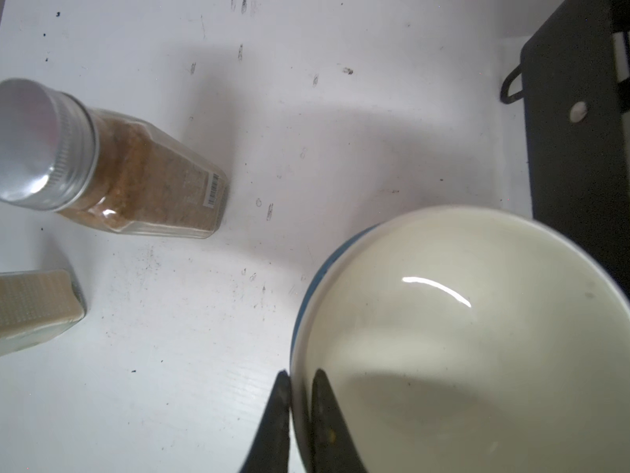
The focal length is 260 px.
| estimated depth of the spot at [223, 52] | 0.20 m |
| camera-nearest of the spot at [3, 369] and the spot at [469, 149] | The spot at [469, 149] |
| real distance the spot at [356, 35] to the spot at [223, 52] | 0.10 m |
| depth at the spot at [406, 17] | 0.19 m |
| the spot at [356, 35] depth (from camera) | 0.19 m |
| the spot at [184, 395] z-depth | 0.19 m |
